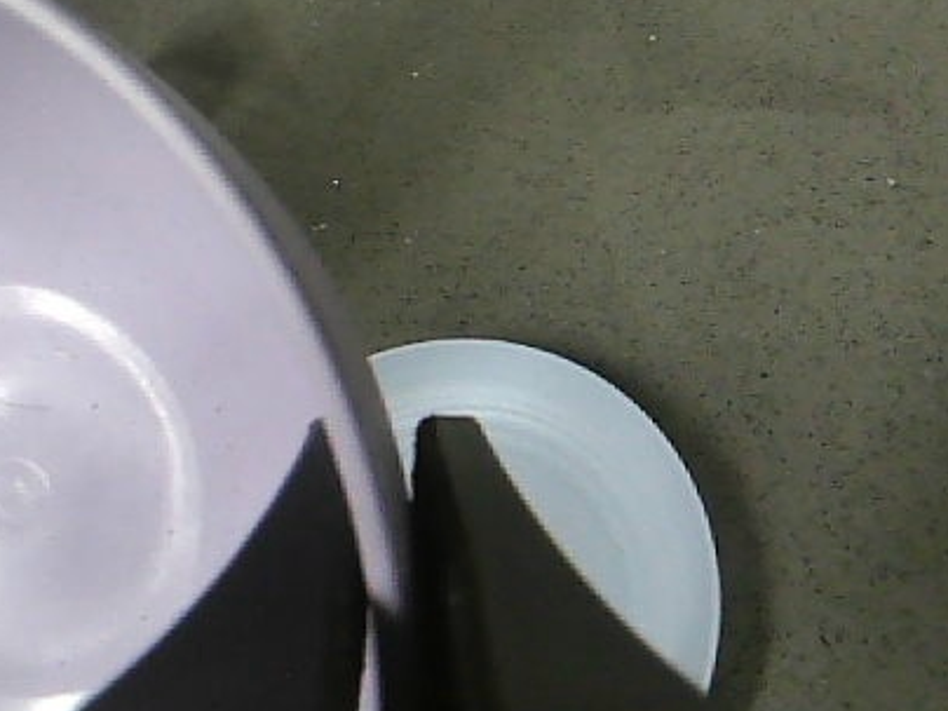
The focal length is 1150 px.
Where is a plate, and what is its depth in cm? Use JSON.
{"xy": [583, 454], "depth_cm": 46.8}
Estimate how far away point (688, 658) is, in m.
0.40
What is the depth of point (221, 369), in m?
0.14
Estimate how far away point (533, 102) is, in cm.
62.4
